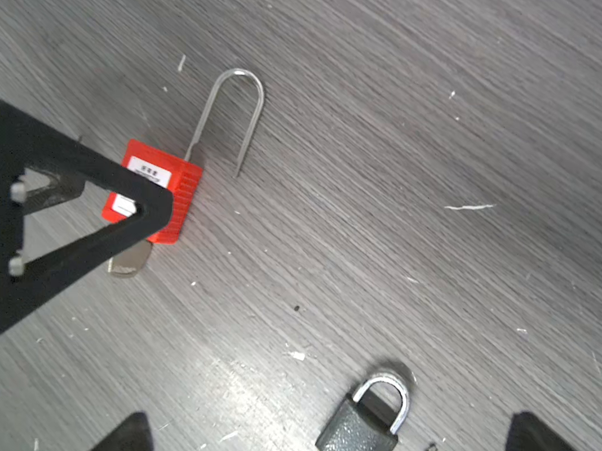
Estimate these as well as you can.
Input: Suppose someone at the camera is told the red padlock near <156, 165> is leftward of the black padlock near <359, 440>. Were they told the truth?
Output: Yes.
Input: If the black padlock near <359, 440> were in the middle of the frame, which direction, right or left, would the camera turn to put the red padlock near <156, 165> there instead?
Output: Left.
